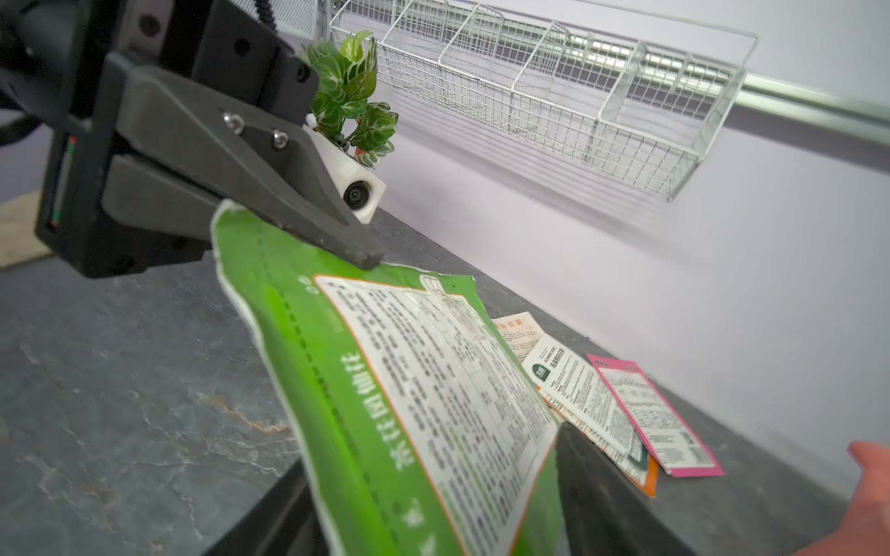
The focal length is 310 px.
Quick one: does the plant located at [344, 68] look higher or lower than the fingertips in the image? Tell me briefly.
In the image, the plant located at [344, 68] appears higher than the fingertips.
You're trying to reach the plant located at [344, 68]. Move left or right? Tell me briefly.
Going by the photo, left.
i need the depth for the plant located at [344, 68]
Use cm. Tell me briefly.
I'd estimate 33.1 centimeters.
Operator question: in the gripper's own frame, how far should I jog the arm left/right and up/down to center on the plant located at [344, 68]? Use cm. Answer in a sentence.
It's 11.2 centimeters left and 11.9 centimeters up in the gripper's frame.
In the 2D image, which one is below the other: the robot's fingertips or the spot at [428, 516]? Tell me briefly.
The spot at [428, 516] appears below the robot's fingertips in the 2D image.
